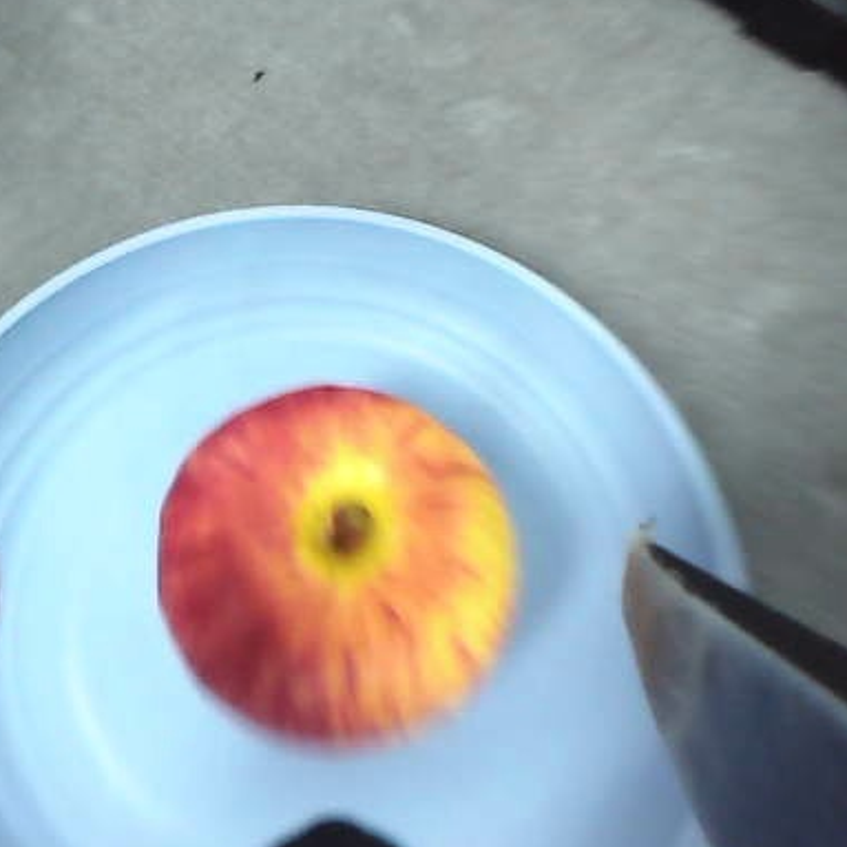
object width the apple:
6.8 centimeters
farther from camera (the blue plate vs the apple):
the blue plate
